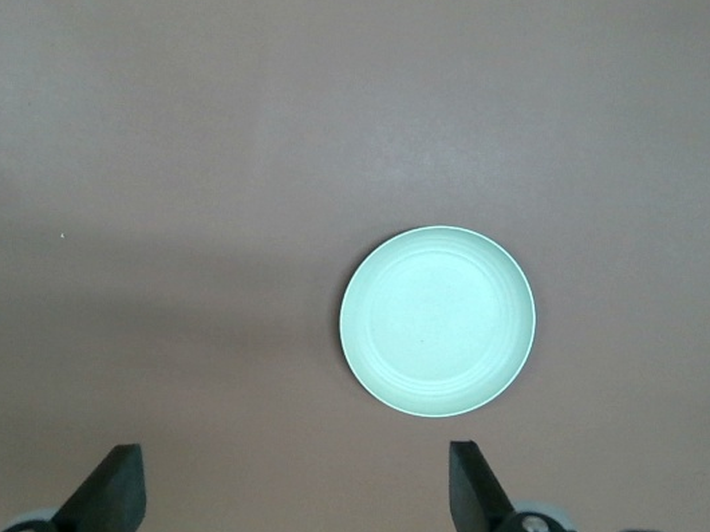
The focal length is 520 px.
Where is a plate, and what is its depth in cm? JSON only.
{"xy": [437, 311], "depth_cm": 60.8}
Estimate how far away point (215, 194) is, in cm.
59.7
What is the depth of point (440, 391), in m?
0.61
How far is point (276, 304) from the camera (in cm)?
61.2
